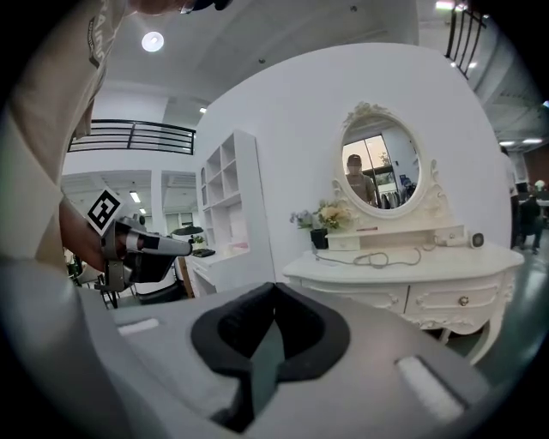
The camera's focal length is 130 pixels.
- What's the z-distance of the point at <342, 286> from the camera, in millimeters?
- 412 millimeters
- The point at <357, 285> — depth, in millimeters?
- 383 millimeters
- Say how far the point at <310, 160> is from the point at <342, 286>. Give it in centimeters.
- 88.1 centimeters
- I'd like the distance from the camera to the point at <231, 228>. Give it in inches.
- 70.4 inches
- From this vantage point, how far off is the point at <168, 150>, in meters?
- 2.503 meters
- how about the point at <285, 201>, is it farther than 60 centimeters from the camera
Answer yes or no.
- yes
